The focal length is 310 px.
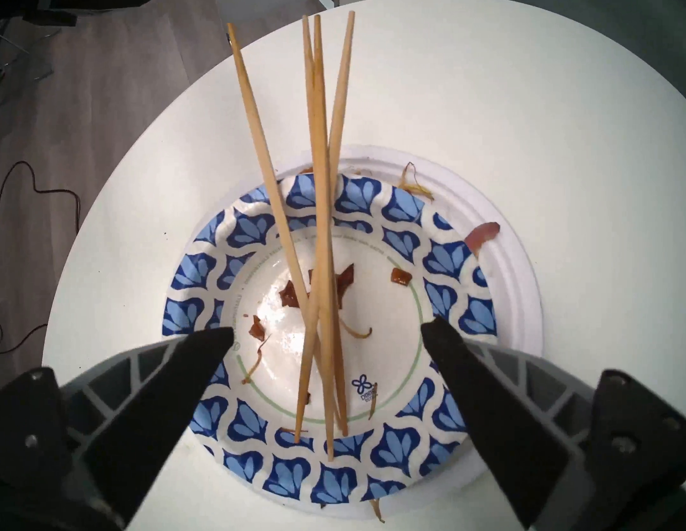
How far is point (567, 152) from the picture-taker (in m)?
0.272

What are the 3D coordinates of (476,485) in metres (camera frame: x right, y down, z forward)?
(0.091, 0.150, 0.194)

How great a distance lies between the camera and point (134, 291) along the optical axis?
9.10 inches

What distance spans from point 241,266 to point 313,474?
0.128 m

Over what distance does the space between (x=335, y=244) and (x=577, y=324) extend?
19.8 cm

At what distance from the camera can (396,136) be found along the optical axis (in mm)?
273

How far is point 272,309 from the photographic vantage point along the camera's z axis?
0.205 metres

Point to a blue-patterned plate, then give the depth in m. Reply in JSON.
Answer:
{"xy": [197, 272], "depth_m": 0.165}

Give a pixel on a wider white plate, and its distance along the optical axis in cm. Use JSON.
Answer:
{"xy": [514, 278], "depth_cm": 21.5}

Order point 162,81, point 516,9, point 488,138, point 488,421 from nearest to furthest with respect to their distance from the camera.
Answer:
point 488,421
point 488,138
point 516,9
point 162,81

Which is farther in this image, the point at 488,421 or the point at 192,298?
the point at 192,298

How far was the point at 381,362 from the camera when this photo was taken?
203 millimetres

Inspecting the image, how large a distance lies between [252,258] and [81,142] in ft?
5.211

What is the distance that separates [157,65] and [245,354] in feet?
5.637

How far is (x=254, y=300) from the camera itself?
0.204m

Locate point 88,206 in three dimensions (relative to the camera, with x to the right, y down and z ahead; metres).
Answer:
(-1.019, -0.232, 1.085)

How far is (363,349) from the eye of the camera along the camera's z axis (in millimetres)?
205

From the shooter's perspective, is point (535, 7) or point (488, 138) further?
point (535, 7)

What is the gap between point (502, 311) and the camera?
21.1 centimetres
